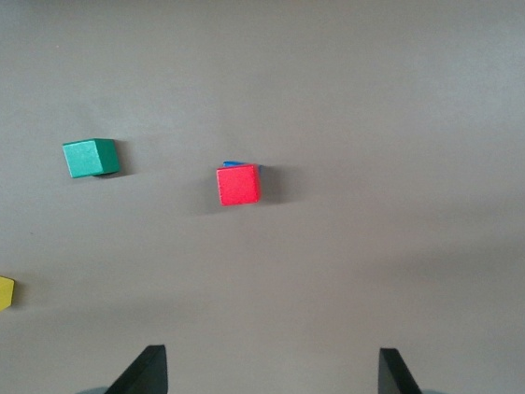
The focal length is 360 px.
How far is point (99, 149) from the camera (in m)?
0.514
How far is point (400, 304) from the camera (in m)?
0.610
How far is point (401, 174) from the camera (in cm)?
56.4
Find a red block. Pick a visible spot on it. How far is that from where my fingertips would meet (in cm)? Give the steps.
Where the fingertips would meet: at (276, 357), depth ≈ 16.4 cm
Red block: at (238, 183), depth ≈ 47.9 cm
Ahead = object depth - fingertip depth = 47.9 - 16.4 = 31.5 cm
Right of the fingertips ≈ -7.1 cm
Down from the fingertips ≈ -11.5 cm
Distance = sqrt(ahead^2 + right^2 + down^2) = sqrt(31.5^2 + (-7.1)^2 + (-11.5)^2) = 34.3 cm
